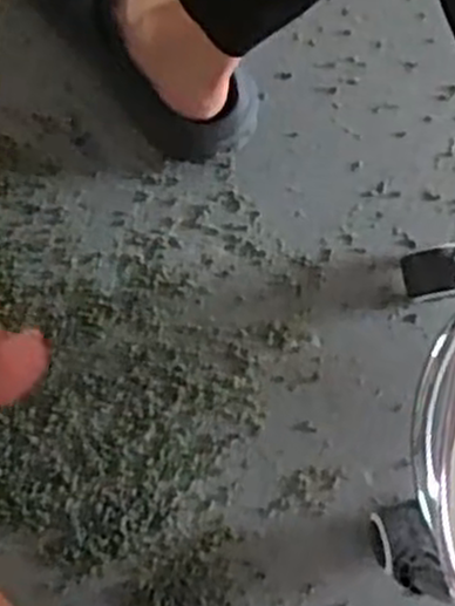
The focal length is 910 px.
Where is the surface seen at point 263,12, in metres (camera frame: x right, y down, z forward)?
(0.024, -0.195, 0.602)

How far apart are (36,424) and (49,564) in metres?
0.107

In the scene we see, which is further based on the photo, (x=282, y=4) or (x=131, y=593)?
(x=131, y=593)

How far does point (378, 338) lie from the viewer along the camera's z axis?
778 millimetres

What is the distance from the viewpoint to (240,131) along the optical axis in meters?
0.749

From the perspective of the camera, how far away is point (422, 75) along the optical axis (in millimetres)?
807

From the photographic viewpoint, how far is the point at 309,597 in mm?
741

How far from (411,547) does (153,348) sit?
9.82 inches

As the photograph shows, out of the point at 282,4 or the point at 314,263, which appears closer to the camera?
the point at 282,4

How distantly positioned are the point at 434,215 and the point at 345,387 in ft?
0.549

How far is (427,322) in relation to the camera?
77.9cm

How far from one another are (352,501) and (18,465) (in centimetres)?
26.9

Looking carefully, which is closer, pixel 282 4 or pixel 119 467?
pixel 282 4

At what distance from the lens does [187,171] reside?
77.8cm

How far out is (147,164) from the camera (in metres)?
0.784

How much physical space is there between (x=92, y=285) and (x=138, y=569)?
228 millimetres

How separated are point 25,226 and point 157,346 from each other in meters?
0.152

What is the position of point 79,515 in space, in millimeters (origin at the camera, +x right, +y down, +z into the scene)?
(-118, 168, 732)

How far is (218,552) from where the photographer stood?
0.740 metres

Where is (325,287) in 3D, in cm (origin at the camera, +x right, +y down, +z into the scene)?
(8.2, -1.4, 77.8)

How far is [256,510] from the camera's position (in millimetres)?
747
